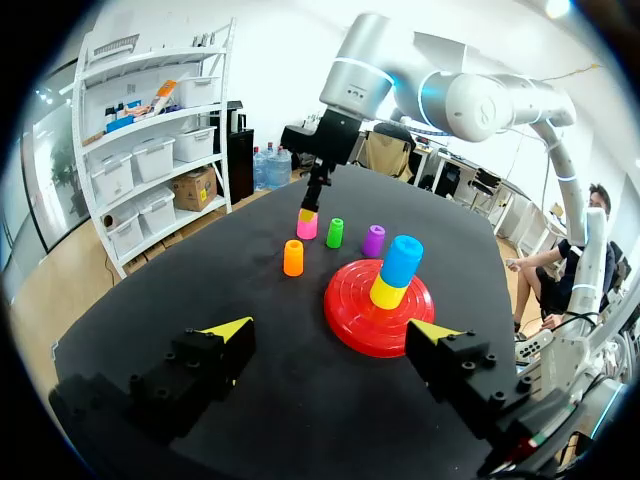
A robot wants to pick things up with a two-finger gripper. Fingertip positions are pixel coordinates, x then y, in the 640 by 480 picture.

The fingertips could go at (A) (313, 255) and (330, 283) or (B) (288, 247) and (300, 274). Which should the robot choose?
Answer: B

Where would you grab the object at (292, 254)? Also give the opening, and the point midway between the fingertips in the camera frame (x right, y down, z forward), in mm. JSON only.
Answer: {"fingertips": [[277, 260], [308, 261]], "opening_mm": 49, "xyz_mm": [-59, 25, 332]}

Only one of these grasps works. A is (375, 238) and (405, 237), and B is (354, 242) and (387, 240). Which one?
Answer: B

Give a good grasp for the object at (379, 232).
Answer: [[360, 239], [386, 248]]

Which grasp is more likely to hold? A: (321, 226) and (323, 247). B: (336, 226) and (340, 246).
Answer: B

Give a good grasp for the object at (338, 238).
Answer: [[323, 233], [347, 238]]

